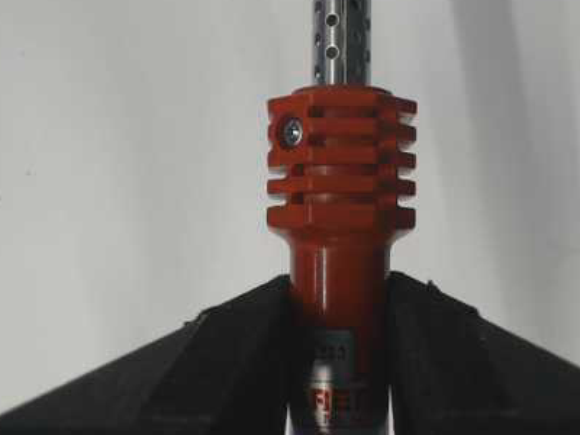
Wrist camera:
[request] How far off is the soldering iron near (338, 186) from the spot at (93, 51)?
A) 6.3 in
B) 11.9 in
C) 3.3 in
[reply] C
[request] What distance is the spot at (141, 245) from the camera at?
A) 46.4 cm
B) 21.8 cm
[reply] B
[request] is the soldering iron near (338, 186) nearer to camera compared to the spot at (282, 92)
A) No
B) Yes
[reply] B
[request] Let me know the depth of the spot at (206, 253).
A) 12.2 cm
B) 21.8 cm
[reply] B
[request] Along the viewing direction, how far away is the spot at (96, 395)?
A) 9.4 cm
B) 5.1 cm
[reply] A
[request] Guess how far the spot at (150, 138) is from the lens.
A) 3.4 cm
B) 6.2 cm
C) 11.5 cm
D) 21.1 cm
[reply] D
